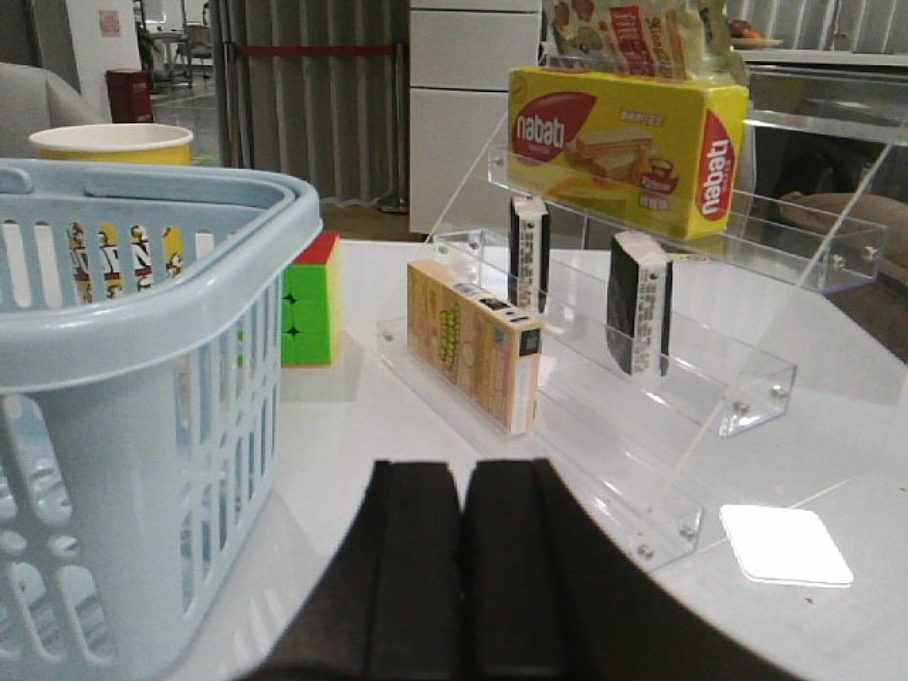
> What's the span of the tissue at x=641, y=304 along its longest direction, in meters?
0.083
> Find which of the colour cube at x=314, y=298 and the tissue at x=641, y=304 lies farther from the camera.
colour cube
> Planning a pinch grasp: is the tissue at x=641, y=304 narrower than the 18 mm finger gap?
No
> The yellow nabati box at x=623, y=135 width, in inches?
3.5
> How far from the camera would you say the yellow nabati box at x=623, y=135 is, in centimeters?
45.9
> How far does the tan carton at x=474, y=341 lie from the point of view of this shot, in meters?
0.494
